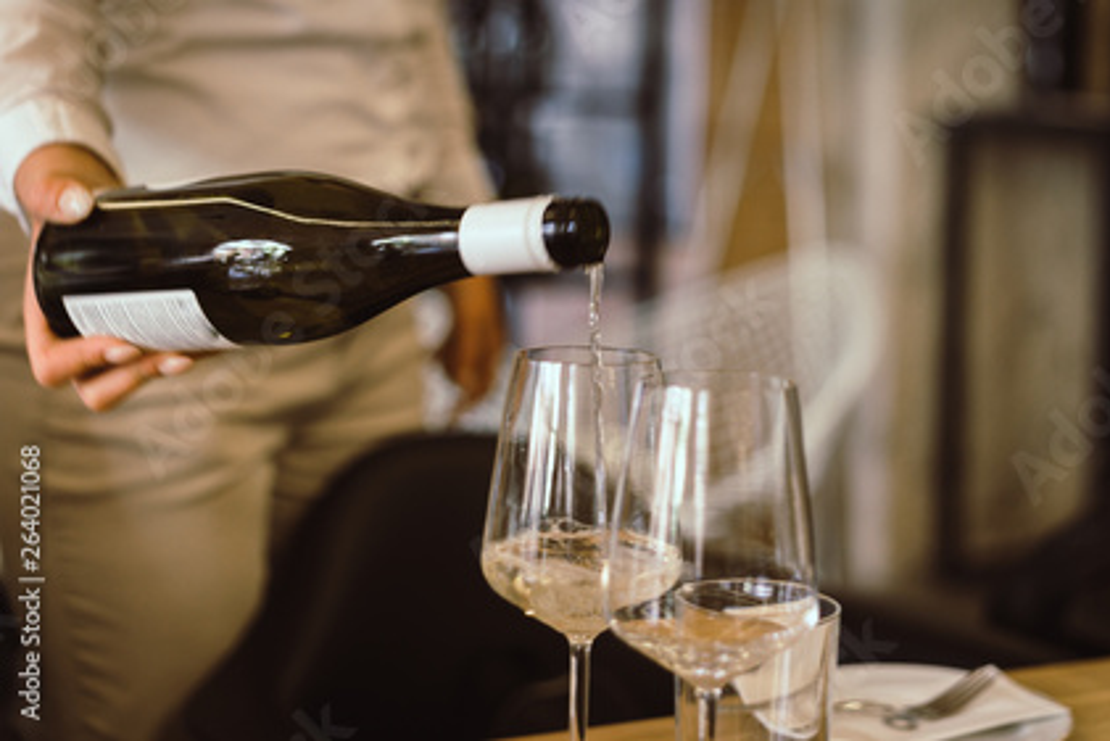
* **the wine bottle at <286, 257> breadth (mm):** 90
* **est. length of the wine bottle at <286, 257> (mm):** 306
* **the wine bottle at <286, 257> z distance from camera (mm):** 1178
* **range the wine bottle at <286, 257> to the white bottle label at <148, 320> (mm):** 79
